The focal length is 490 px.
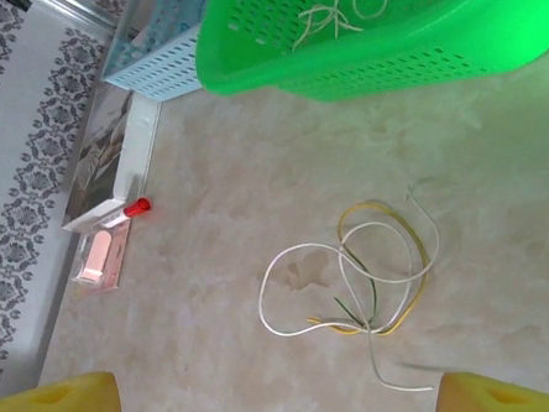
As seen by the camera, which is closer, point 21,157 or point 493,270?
point 493,270

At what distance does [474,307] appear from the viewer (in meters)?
0.242

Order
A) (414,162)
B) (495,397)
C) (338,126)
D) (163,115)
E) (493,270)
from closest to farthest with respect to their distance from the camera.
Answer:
(495,397)
(493,270)
(414,162)
(338,126)
(163,115)

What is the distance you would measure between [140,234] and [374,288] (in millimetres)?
366

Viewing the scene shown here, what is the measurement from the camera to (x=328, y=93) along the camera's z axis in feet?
1.119

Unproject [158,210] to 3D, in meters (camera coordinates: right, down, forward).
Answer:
(-0.132, 0.006, 0.557)

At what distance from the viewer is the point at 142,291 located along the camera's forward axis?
526 mm

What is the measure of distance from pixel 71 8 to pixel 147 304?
58.6 centimetres

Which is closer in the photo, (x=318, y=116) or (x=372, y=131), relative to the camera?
(x=372, y=131)

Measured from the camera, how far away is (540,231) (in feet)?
0.753

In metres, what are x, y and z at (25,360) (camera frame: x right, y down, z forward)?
(-0.380, 0.236, 0.734)

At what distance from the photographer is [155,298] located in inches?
19.63

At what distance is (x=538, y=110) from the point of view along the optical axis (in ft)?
0.820

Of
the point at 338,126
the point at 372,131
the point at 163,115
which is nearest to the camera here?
the point at 372,131

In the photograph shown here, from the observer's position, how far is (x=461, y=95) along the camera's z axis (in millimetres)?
290

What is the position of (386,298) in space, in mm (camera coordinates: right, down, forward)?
(65, 54, 284)

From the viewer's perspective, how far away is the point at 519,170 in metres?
0.247

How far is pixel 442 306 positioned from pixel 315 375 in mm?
97

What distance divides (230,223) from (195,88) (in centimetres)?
21.2

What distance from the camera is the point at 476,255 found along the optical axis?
0.822ft

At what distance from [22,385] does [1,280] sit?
0.533ft

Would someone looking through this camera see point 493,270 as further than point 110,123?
No

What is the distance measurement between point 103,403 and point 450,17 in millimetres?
179
